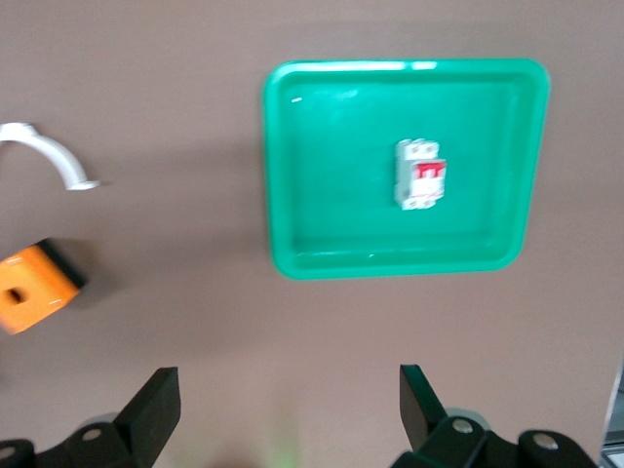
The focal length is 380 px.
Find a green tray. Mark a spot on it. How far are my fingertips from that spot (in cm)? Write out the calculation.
Where the fingertips would meet: pixel (289, 372), depth ≈ 16.4 cm
Green tray: pixel (336, 116), depth ≈ 45.6 cm
Ahead = object depth − fingertip depth = 45.6 − 16.4 = 29.2 cm
Right of the fingertips ≈ 3.8 cm
Down from the fingertips ≈ -20.4 cm
Straight-line distance = √(ahead² + right² + down²) = √(29.2² + 3.8² + (-20.4)²) = 35.8 cm
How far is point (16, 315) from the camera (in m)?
0.441
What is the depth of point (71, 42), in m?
0.409
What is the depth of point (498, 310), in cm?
56.1
